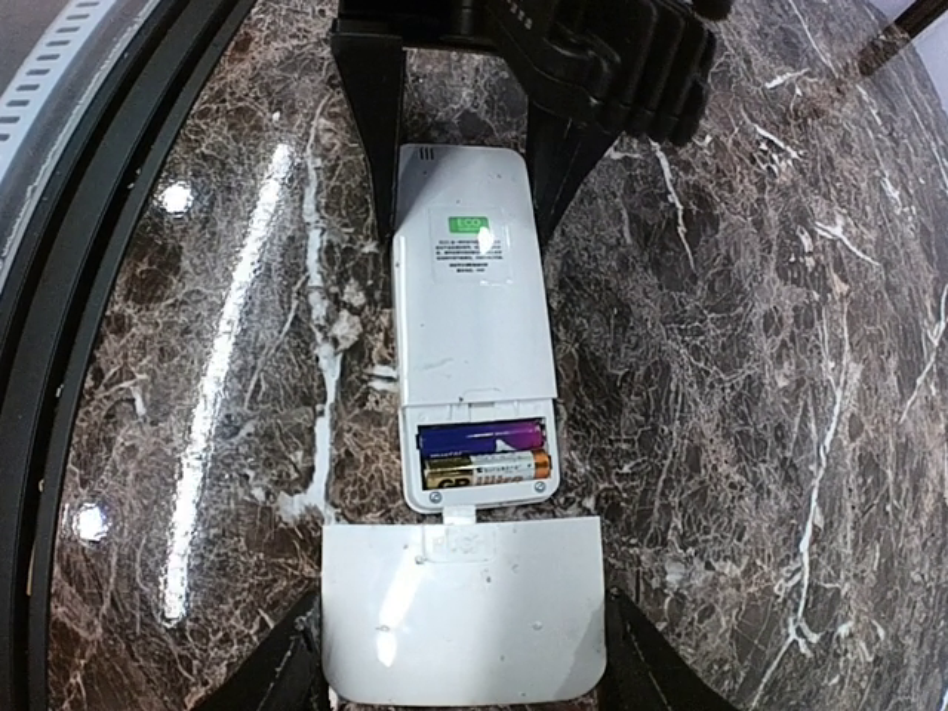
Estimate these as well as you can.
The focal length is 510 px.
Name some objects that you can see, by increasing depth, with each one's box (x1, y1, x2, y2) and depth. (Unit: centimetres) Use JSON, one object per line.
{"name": "purple battery", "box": [418, 419, 545, 458], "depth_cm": 16.8}
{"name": "gold battery", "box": [424, 450, 551, 489], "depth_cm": 16.8}

